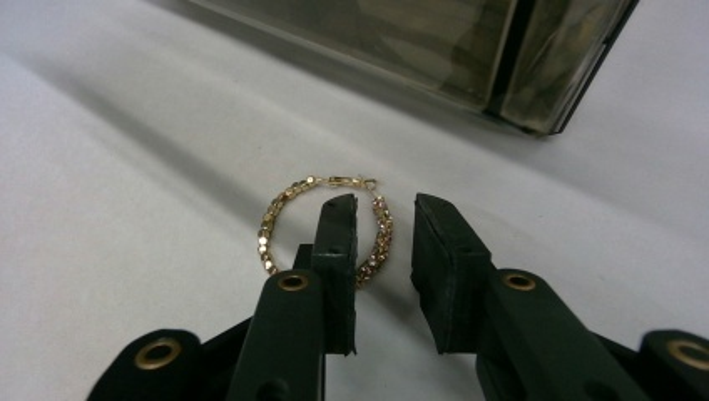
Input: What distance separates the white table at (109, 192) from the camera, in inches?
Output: About 5.5 inches.
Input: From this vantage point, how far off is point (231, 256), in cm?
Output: About 11.9 centimeters.
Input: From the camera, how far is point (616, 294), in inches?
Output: About 3.9 inches.
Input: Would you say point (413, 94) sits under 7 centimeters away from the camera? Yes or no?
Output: No.
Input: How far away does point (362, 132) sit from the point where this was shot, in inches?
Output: About 5.4 inches.
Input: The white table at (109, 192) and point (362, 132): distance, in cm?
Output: About 10.0 centimeters.
